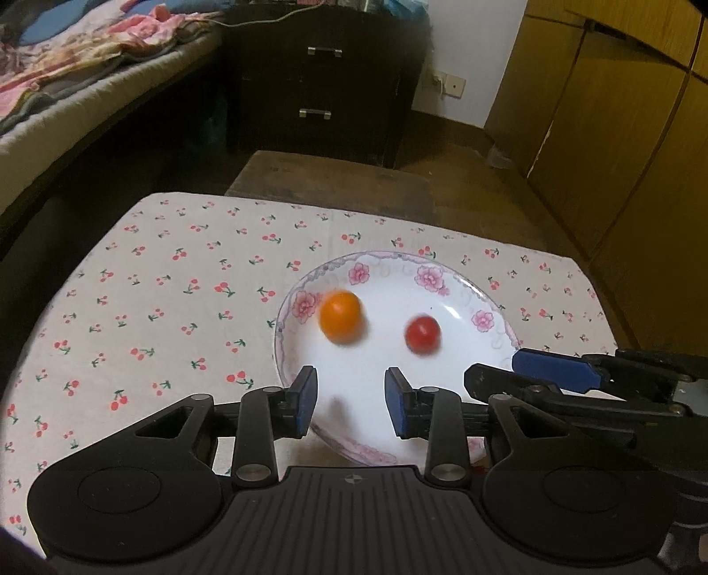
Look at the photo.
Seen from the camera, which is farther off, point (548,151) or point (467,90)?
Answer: Point (467,90), I'd say.
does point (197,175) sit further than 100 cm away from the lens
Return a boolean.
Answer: False
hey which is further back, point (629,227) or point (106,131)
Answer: That would be point (629,227).
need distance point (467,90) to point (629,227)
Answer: The distance is about 95 cm.
